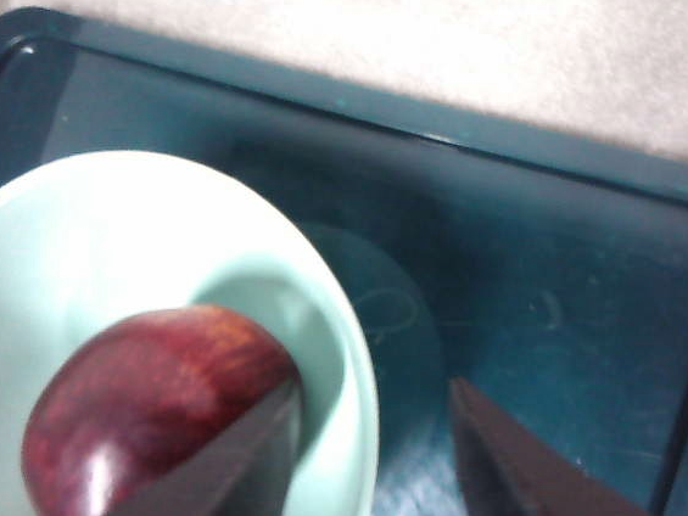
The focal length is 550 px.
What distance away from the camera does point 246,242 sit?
5.42 inches

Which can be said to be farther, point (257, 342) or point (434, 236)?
point (434, 236)

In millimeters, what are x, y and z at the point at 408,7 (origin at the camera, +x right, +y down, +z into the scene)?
(20, -77, 170)

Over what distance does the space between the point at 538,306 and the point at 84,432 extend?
0.114m

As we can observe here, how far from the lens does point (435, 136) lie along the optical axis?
6.23 inches

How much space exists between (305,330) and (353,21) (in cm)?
9.9

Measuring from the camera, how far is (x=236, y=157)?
0.582 feet

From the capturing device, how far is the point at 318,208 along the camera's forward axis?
169 millimetres

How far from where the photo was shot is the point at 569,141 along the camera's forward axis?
0.485ft

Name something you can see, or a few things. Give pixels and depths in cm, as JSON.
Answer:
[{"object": "tray", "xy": [557, 281], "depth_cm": 14.9}, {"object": "bowl", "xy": [107, 245], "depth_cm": 15.0}, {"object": "plum", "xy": [156, 407], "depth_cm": 11.4}]

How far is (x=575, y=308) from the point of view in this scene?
147 millimetres

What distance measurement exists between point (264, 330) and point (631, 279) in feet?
0.320

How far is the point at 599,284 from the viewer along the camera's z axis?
14.6 centimetres

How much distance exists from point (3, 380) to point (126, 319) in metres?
0.055

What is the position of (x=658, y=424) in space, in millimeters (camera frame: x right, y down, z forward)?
(82, 43, 139)

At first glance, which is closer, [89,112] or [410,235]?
[410,235]

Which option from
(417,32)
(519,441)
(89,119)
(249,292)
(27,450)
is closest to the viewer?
(519,441)

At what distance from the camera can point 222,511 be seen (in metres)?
0.078
